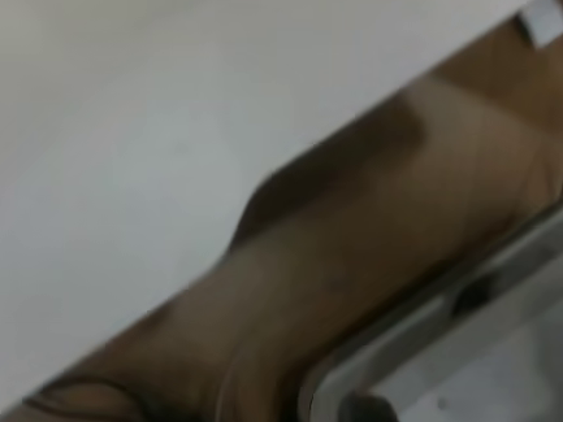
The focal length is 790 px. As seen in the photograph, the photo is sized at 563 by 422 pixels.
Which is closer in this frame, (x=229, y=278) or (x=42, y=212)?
(x=42, y=212)

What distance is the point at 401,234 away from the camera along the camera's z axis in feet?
4.094

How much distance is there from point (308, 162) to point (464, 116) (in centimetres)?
25.9

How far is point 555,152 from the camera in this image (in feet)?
4.260

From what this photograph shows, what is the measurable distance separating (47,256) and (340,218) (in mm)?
846

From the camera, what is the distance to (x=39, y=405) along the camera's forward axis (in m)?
1.137

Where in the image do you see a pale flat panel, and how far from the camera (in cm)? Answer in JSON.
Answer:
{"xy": [490, 365], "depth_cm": 78.8}

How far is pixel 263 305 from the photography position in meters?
1.203

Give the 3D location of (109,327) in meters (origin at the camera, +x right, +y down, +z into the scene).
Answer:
(-0.091, 0.062, 0.415)

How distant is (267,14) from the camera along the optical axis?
44.3 centimetres

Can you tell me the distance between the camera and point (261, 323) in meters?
1.201

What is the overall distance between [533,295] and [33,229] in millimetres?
559

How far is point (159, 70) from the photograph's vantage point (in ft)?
1.421

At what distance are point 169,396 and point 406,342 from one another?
14.30 inches

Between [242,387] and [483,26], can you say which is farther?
[242,387]

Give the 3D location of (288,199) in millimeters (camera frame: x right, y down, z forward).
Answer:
(10, -18, 1223)

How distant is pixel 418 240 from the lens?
1251mm

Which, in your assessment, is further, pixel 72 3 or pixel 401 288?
pixel 401 288
